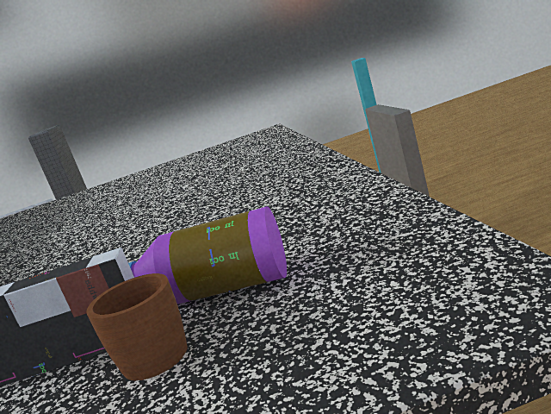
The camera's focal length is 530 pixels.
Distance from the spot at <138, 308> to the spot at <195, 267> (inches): 3.4 inches
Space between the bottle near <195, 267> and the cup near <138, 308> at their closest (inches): 1.1 inches
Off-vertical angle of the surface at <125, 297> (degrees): 1°
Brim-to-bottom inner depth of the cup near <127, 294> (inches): 1.9 inches
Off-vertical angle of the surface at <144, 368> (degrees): 10°
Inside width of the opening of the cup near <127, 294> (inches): 2.0 inches
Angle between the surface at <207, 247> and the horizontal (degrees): 51°
